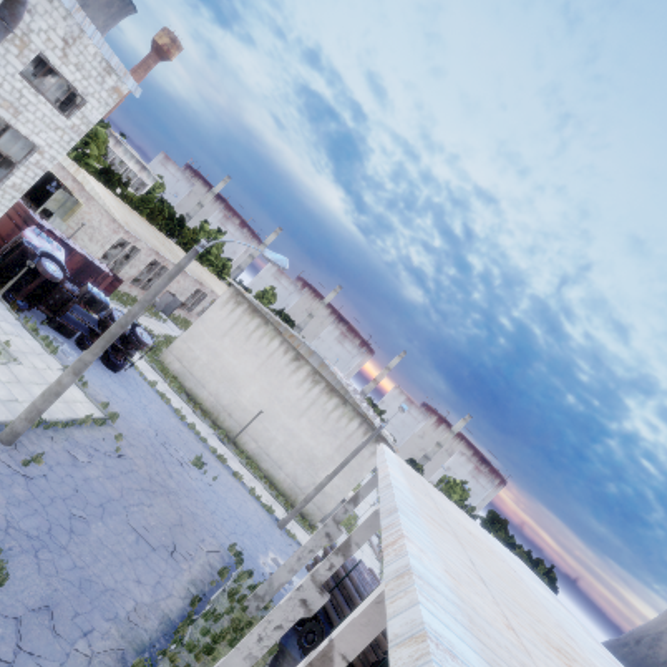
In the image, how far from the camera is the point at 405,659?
10.6ft

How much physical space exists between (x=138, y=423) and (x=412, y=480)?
16756 millimetres

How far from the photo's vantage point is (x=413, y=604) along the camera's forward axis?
13.0 feet

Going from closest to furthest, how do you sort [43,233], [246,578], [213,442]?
[246,578] < [43,233] < [213,442]

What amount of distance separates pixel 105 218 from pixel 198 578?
31.2 metres

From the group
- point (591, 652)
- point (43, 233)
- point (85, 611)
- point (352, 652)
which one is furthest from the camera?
point (43, 233)

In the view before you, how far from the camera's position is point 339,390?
37.0 metres

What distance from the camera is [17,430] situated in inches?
641

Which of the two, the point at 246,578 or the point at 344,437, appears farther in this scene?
the point at 344,437

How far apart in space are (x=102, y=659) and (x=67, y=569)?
271cm

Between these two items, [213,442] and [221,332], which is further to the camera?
[221,332]

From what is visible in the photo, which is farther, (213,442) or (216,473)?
(213,442)

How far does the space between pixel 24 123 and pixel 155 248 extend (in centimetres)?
2819

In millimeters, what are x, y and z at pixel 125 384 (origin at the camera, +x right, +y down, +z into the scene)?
(-11698, 2963, 29570)

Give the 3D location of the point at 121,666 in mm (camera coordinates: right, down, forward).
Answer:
(-5317, 8391, 12759)

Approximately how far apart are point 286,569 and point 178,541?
432cm

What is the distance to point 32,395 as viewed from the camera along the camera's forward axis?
66.4 ft

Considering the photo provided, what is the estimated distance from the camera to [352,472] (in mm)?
36190

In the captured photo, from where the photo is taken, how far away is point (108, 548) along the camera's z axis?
16235mm

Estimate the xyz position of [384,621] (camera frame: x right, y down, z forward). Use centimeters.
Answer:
(70, 403, 714)

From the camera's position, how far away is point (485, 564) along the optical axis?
31.3ft

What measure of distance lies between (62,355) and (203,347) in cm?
1307

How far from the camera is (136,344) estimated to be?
29.1 meters
